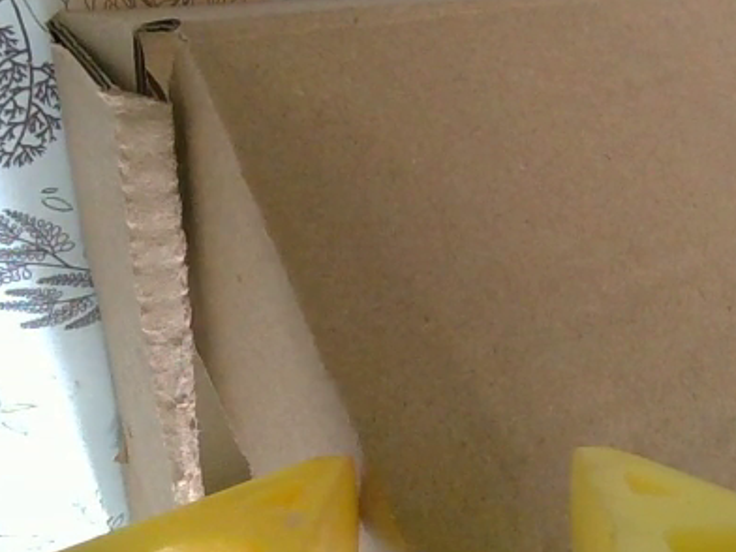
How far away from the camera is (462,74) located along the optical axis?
0.447ft

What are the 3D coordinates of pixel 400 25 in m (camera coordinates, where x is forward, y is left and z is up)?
(0.135, -0.006, 0.047)

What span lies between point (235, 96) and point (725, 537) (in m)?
0.091

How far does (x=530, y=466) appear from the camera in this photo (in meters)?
0.108

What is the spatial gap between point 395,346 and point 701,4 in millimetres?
134

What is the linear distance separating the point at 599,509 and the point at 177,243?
3.55 inches

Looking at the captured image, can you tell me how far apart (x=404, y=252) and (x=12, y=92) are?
86 millimetres

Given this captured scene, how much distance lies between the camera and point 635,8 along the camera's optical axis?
166mm

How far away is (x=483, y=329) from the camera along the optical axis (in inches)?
4.55

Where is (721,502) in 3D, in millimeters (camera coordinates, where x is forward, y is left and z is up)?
(73, -36, -23)

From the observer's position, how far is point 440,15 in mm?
140

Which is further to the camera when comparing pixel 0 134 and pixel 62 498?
pixel 62 498

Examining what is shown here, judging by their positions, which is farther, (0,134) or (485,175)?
(0,134)

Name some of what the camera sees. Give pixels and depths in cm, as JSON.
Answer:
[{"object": "cardboard", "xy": [596, 239], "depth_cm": 13.2}]

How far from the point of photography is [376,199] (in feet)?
0.388

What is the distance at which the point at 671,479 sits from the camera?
7.9cm

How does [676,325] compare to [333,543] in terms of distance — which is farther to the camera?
[676,325]

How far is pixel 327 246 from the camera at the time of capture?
112 mm
